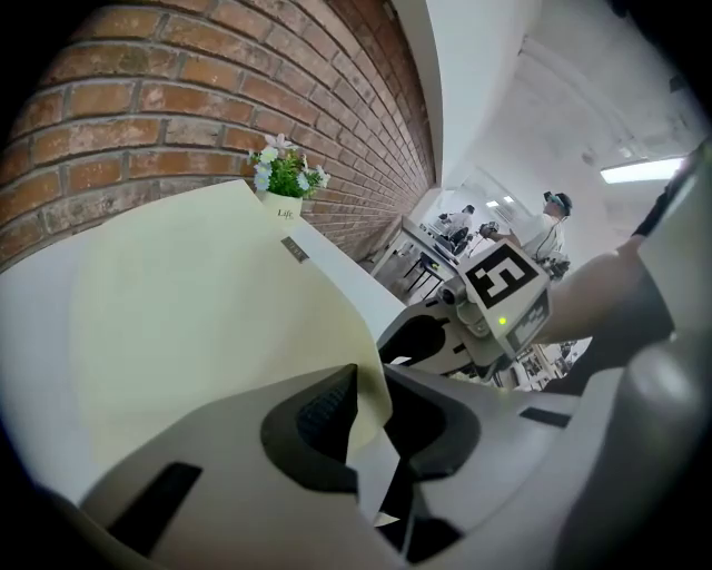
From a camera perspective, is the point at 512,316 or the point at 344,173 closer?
the point at 512,316

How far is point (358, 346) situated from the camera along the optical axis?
109 millimetres

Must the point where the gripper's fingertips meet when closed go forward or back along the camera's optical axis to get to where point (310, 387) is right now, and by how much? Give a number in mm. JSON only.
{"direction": "back", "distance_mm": 38}

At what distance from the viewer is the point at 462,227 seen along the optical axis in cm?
251.1

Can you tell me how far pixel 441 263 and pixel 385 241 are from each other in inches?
47.55

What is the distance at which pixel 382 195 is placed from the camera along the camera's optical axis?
3.778 ft

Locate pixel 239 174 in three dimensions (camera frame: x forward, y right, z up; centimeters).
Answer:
(31.7, -29.7, 27.5)

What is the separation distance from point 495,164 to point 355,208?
2699mm

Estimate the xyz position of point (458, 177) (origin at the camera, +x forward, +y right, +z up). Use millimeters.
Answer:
(2199, 1595, 1739)

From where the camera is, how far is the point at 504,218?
2866 millimetres

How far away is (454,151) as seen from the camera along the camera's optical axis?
1.291m

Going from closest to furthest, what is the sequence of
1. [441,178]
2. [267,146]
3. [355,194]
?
[267,146], [355,194], [441,178]

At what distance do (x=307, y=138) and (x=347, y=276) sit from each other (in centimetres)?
43.0

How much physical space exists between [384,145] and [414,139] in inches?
14.11

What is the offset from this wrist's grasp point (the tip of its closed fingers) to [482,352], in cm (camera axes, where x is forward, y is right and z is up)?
(1.5, 10.2, -0.7)

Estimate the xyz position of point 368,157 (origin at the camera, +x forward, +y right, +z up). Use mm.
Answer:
(686, 42, 610)

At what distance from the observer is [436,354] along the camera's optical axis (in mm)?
150

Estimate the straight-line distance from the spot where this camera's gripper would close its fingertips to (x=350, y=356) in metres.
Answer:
0.015

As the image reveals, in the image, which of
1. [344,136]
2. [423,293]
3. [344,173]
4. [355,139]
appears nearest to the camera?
[344,136]

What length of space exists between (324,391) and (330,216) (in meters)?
0.873

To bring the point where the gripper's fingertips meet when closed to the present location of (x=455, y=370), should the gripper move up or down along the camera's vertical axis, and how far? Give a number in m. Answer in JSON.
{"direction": "down", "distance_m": 0.024}

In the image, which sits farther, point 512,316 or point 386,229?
point 386,229

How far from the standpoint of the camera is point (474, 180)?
275.6 centimetres

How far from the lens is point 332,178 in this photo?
615mm

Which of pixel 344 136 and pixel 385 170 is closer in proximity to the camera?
pixel 344 136

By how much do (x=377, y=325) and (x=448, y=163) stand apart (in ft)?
6.609

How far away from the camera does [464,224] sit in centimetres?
251.1
